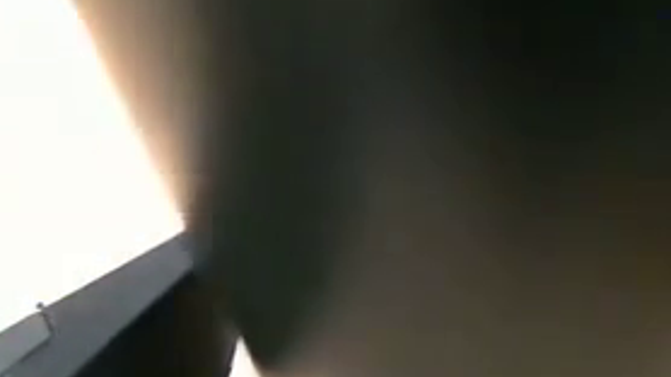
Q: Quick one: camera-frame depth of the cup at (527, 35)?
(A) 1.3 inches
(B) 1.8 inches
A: B
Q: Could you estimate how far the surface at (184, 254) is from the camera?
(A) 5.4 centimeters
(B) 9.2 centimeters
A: B
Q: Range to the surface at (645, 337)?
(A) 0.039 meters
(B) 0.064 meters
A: B
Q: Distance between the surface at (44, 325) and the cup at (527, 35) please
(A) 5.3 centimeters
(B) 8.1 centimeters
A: A
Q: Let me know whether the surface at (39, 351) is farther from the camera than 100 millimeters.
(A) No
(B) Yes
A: A
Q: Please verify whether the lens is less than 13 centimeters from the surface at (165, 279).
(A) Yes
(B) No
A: A
